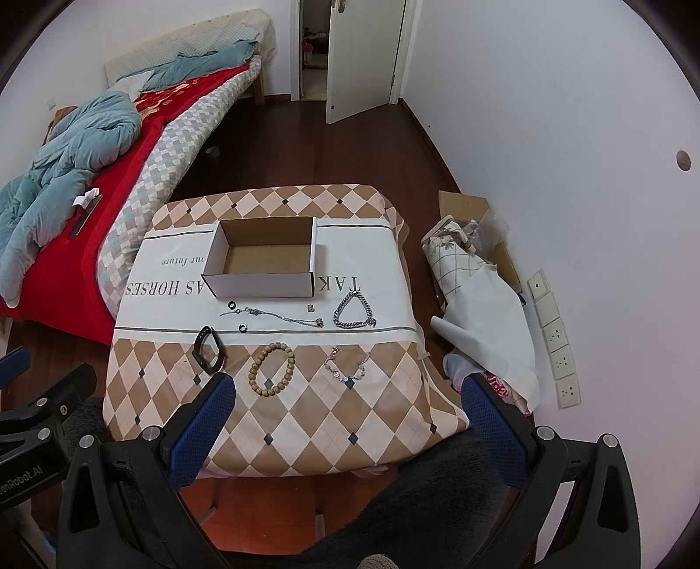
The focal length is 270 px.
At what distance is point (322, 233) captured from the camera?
20.93 inches

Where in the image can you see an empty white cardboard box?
[263, 258]

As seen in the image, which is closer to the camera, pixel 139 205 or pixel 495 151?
pixel 139 205

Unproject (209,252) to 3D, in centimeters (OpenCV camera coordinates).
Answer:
(-23.3, -7.5, 40.6)

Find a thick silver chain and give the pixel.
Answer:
(353, 312)

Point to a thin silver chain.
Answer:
(276, 316)

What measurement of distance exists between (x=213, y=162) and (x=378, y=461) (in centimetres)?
173.2

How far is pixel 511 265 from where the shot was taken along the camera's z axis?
0.855m

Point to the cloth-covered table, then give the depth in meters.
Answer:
(306,420), 0.361 meters

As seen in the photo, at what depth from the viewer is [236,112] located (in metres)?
1.756

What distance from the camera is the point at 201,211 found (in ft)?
1.798

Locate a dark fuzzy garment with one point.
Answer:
[438,504]

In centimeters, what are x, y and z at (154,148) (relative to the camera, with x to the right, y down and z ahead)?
(-67.8, -51.9, 65.1)

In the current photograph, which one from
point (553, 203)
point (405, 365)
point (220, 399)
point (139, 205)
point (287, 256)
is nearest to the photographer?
point (220, 399)

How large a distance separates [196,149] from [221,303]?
73.7cm

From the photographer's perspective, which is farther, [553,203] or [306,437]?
[553,203]

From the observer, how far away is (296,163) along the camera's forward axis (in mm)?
1380

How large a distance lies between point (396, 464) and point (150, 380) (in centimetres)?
43.0

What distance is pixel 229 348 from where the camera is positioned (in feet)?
1.322

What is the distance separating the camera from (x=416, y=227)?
1.205m

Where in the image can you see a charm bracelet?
(348, 367)

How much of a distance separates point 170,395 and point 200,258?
0.897 feet

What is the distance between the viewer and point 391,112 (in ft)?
6.128
